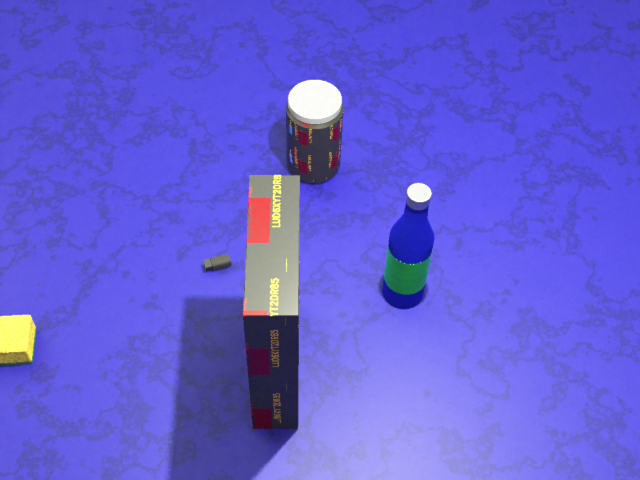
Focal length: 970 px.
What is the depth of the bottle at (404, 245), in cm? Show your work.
Real size ≈ 5.8 cm
Edges: (388, 242), (431, 250)
Size in pixels = √((431 - 388)² + (250 - 242)²) = 44 px
Depth = focal length · real size / size in pixels = 970 · 5.8 / 44 = 127.9 cm
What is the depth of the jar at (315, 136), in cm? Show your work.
Real size ≈ 16.2 cm
Edges: (315, 80), (315, 182)
Size in pixels = 182 - 80 = 102 px
Depth = focal length · real size / size in pixels = 970 · 16.2 / 102 = 154.1 cm
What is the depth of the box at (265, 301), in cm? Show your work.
Real size ≈ 5.8 cm
Edges: (244, 301), (298, 302)
Size in pixels = √((298 - 244)² + (302 - 301)²) = 54 px
Depth = focal length · real size / size in pixels = 970 · 5.8 / 54 = 104.2 cm
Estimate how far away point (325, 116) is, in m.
1.391
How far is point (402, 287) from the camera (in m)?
1.334
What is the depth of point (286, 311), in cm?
103.7
